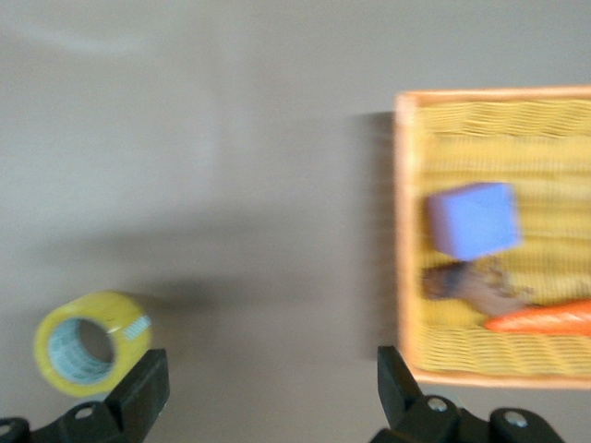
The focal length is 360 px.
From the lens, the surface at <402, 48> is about 14.9in away.
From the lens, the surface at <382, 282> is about 15.6in away.
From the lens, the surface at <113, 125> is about 15.7in away.
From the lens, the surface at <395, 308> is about 15.7in away.
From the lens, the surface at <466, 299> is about 14.8in away.
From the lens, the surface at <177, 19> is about 15.2in away.
